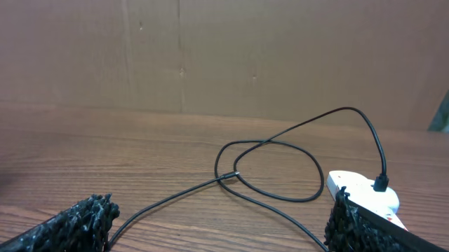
1. Compared with the spot now at the image centre, does the connector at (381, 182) slip out of the picture earlier or later when the camera turns left?
Earlier
2. In the camera's view, which way, right or left, should the connector be pushed to move it toward the gripper?
Left
3. To set a sponge in the same half of the image as the white adapter, should the robot put it in the right or left half?
Right
4. Seen from the wrist camera, if the white adapter were carried over to a box held by the gripper, which way would the white adapter move, left or right?
Left
